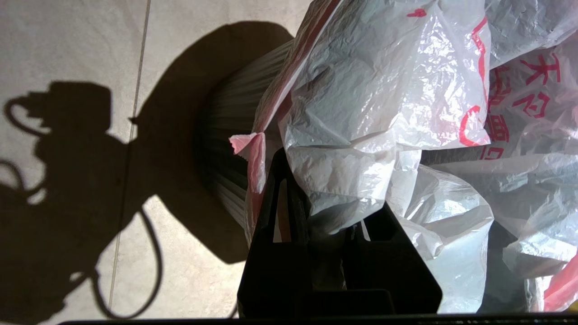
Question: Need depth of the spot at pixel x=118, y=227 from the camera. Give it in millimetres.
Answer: 335 millimetres

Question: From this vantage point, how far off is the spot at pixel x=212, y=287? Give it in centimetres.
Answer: 39.3 centimetres

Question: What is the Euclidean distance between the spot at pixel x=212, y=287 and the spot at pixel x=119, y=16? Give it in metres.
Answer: 0.345 metres

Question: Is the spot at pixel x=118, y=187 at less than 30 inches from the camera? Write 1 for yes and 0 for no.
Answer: 1

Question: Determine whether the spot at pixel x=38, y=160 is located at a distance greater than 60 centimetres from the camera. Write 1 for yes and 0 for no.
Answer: 0

